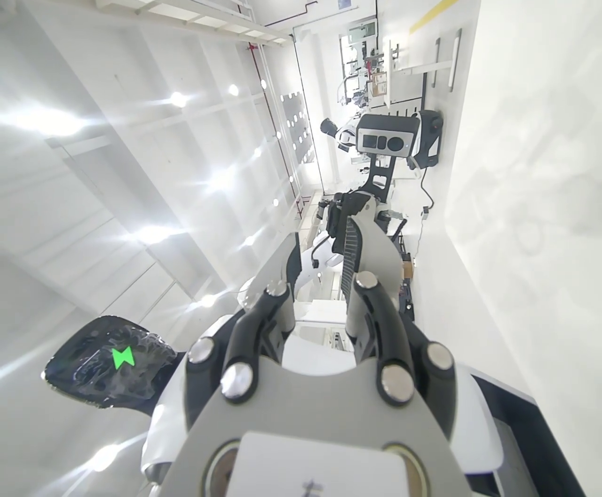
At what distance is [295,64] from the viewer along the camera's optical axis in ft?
20.519

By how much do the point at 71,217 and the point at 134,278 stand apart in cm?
123.7

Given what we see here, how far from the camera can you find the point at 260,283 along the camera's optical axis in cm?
9.5

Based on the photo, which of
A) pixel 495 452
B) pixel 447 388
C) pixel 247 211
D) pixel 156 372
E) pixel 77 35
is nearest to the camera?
pixel 447 388

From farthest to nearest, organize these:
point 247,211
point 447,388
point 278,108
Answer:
point 278,108 → point 247,211 → point 447,388

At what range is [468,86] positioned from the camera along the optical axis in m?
0.420

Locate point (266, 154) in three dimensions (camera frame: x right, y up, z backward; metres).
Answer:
(-1.612, 2.401, -6.407)

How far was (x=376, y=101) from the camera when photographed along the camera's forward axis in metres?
2.724

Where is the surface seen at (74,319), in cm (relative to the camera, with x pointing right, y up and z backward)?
(-349.5, -124.6, -299.0)

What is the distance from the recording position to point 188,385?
0.213 ft

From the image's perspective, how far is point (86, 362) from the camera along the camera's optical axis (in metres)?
0.440

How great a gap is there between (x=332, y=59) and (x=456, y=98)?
525.5cm

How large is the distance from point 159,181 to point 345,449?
4.767m

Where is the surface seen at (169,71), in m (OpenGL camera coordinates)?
(-2.834, 3.046, -3.980)

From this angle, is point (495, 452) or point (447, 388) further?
point (495, 452)

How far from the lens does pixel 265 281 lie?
0.095 meters

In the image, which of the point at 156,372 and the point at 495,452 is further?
the point at 156,372

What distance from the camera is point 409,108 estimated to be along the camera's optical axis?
320.3 centimetres

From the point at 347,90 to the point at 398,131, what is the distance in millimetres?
7013

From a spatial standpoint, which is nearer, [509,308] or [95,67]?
[509,308]

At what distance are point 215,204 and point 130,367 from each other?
190.70 inches

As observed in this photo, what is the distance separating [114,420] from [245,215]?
423.2 cm

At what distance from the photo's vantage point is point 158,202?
12.579 ft
